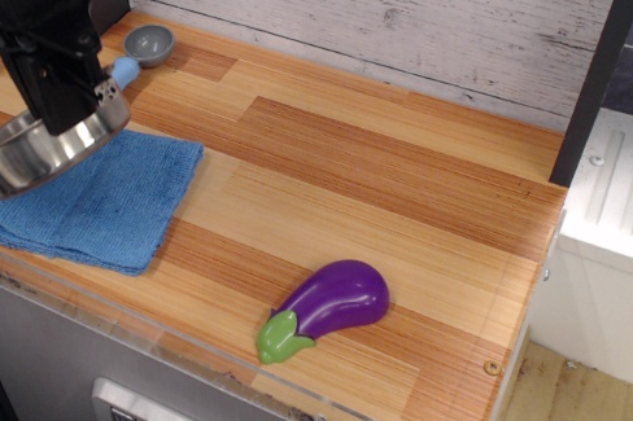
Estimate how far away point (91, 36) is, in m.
0.325
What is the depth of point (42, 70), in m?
0.348
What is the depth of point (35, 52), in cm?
34.8
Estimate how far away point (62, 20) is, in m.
0.337
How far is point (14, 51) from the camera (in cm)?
36.4
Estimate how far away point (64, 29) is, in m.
0.332
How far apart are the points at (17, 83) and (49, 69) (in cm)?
3.4
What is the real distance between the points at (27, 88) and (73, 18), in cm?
5.8
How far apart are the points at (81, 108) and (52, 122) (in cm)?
1.8
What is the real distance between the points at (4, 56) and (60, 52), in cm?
3.3
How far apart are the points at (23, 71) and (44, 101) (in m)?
0.016
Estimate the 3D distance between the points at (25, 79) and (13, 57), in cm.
1.4
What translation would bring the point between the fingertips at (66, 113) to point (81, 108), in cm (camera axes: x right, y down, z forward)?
0.9, -0.2, -0.9
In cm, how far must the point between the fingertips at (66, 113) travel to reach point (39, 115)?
1.3
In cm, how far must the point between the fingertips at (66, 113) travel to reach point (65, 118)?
1.4
